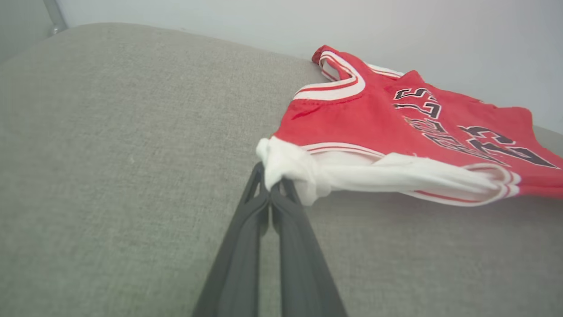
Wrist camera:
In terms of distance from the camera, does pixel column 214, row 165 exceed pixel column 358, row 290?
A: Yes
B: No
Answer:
A: Yes
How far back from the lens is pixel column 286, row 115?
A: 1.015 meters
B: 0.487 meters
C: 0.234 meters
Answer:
C: 0.234 meters
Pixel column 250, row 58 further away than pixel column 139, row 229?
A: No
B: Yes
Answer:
B: Yes
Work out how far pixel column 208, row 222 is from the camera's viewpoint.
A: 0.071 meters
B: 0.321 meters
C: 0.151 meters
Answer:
C: 0.151 meters
